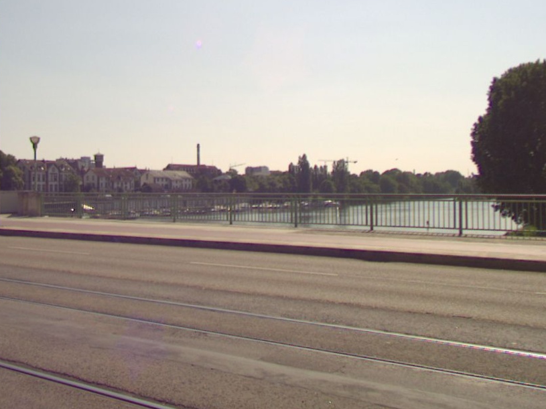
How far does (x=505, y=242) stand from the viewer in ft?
56.3

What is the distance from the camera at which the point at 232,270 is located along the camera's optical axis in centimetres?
1247

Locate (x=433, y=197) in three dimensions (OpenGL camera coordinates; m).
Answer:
(4.28, 0.21, -19.80)

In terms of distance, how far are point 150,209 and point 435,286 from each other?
1563cm

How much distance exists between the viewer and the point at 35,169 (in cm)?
2768

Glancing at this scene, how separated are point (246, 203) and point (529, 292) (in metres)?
13.0

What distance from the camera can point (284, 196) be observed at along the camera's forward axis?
22029 millimetres

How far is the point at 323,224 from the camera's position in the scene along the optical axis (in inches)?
843

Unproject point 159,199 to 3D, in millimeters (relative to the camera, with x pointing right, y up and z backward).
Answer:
(-4204, 162, -24539)

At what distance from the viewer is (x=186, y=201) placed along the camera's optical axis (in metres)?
23.9

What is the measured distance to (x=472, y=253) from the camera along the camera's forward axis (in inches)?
579

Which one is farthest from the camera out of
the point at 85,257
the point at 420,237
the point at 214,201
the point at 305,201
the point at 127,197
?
the point at 127,197

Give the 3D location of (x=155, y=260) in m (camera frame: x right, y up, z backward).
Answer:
(-2.48, -1.17, -14.06)

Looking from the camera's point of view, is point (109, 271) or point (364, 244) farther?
point (364, 244)

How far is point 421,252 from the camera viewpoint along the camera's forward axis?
14788mm

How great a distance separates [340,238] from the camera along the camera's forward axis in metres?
18.1

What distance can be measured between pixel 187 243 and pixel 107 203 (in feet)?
31.3

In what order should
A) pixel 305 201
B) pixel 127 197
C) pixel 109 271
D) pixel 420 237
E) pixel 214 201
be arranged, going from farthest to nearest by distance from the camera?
pixel 127 197 > pixel 214 201 > pixel 305 201 > pixel 420 237 > pixel 109 271

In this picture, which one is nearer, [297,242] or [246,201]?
[297,242]

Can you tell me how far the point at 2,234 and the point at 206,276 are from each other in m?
12.7

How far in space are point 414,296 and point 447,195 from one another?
10339mm

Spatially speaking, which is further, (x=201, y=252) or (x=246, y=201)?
(x=246, y=201)

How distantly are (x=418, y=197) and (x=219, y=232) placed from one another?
18.6 ft
